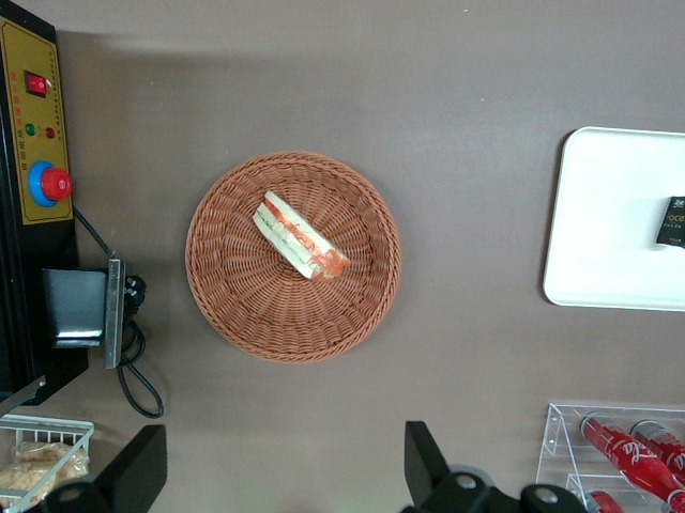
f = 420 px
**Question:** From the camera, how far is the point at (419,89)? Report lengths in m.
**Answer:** ~0.588m

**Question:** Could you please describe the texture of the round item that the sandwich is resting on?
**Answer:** It has a woven wicker texture with strands running in rings around its centre.

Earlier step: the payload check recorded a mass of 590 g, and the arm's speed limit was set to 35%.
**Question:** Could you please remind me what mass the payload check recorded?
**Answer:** The payload check recorded a mass of 590 g.

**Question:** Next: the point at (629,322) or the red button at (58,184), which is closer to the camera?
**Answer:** the red button at (58,184)

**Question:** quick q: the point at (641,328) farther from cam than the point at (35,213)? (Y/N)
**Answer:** Y

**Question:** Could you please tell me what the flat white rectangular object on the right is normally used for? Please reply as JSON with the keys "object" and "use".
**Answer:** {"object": "tray", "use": "holding, carrying or serving items"}

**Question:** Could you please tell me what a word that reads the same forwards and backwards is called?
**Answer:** A word that reads the same forwards and backwards is called a palindrome.

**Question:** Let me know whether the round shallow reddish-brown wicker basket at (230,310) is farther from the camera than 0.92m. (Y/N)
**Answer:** N

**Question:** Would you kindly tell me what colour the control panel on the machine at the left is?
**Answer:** The control panel is yellow.

